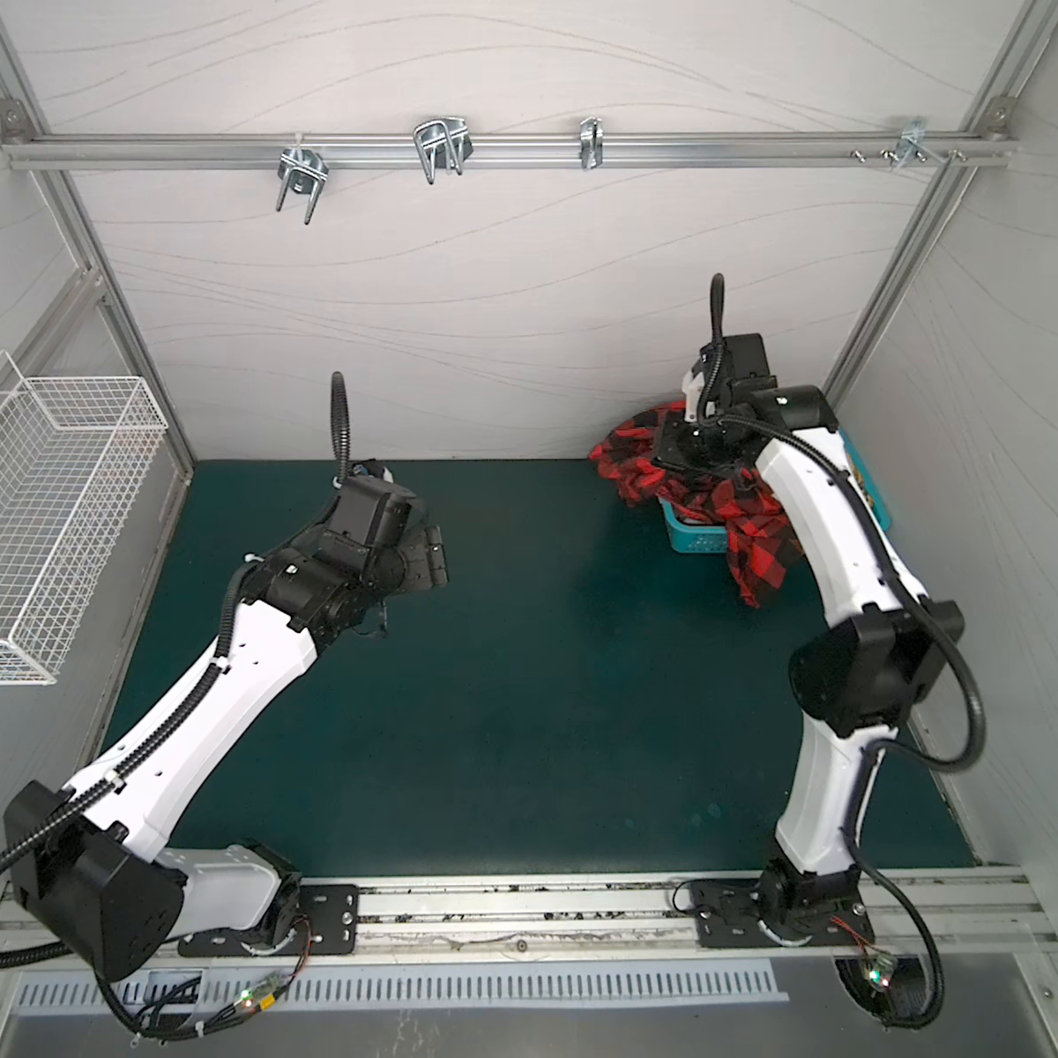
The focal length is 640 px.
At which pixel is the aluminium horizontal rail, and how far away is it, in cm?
(21, 148), 78.8 cm
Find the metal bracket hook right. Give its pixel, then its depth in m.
(915, 141), 0.787 m
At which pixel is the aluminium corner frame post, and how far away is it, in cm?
(15, 115), 78.5 cm
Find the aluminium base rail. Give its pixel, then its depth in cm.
(407, 925), 76.1 cm
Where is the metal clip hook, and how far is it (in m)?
(592, 151), 0.806 m
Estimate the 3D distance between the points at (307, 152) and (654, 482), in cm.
61.0
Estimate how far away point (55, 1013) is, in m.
0.700
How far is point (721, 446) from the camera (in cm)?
66.9
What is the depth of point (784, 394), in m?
0.619
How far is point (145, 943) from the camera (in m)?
0.433
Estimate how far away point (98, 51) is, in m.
0.774
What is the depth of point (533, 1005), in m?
0.704
